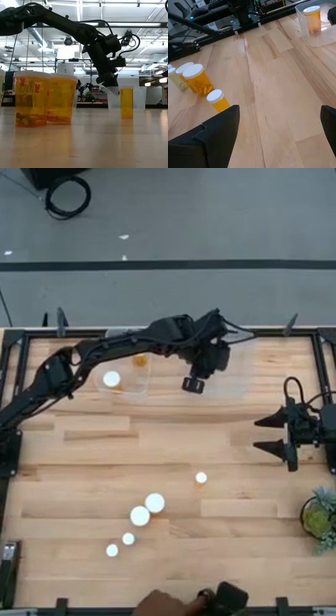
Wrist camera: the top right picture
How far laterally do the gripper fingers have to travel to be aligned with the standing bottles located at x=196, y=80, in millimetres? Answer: left 169
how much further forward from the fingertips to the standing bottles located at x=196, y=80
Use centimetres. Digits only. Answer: 21.7
